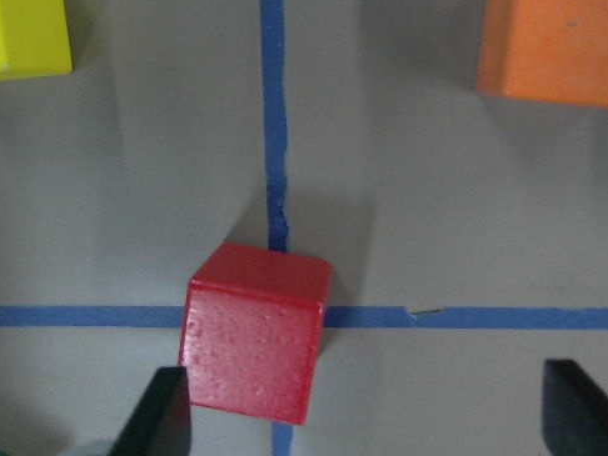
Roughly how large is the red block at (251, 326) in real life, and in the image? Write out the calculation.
Actual size ≈ 6.4 cm
Opposite edges: (236, 412), (266, 250)
Size in the image = sqrt((266 - 236)^2 + (412 - 250)^2) = 165 px
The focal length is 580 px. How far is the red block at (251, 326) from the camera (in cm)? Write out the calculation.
Depth = focal length * actual size / size in the image = 580 * 6.4 / 165 = 22.5 cm
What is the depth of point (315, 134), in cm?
24.5
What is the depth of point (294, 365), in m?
0.209
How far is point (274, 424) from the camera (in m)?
0.265
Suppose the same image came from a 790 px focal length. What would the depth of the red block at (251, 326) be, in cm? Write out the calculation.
Depth = focal length * actual size / size in the image = 790 * 6.4 / 165 = 30.6 cm
